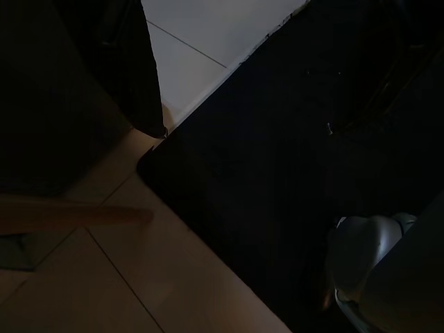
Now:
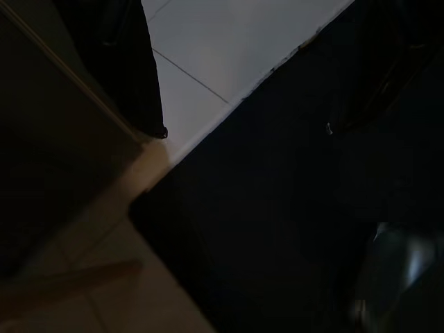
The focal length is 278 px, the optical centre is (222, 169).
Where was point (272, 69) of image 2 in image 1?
[267, 35]
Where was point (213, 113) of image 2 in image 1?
[213, 75]
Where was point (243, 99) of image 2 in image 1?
[240, 64]
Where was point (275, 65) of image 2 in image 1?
[269, 31]
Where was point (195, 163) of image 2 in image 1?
[199, 120]
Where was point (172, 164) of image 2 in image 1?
[175, 125]
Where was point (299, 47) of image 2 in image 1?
[291, 15]
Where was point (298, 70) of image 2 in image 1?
[291, 35]
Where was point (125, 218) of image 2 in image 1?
[132, 175]
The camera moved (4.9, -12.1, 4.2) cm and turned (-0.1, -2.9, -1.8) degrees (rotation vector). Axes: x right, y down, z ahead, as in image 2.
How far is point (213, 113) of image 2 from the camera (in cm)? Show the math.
In image 1: (213, 75)
Lens distortion: small
Without the rotation = (213, 75) rotated by (0.1, 2.9, 1.8) degrees = (230, 74)
Parallax in y = 74 − 113 = -39 px
Pixels from centre = 74 − 169 = -95 px
Depth = (focal length × move down − pixels from centre × move ahead) ÷ parallax = (278 × (-12.1) − (-95) × 4.2) ÷ (-39) = (-3363.8 − (-399)) ÷ (-39) = -2964.8 ÷ (-39) = 76.0 cm
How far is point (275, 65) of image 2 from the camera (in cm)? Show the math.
In image 1: (269, 31)
Lens distortion: small
Without the rotation = (269, 31) rotated by (0.1, 2.9, 1.8) degrees = (288, 31)
Parallax in y = 31 − 65 = -34 px
Pixels from centre = 31 − 169 = -138 px
Depth = (focal length × move down − pixels from centre × move ahead) ÷ parallax = (278 × (-12.1) − (-138) × 4.2) ÷ (-34) = (-3363.8 − (-579.6)) ÷ (-34) = -2784.2 ÷ (-34) = 81.9 cm
